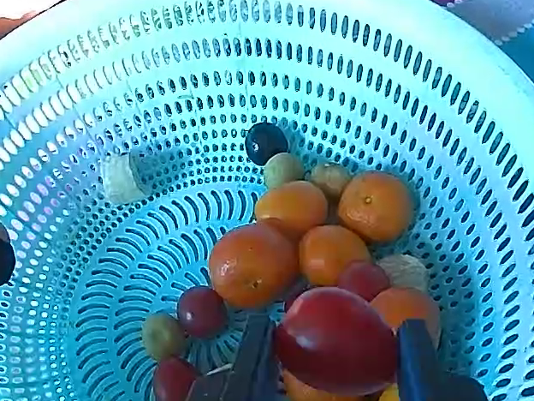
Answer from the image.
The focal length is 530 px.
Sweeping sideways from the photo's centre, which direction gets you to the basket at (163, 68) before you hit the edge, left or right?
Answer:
Left
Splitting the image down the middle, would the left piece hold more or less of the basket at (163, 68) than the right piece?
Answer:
More
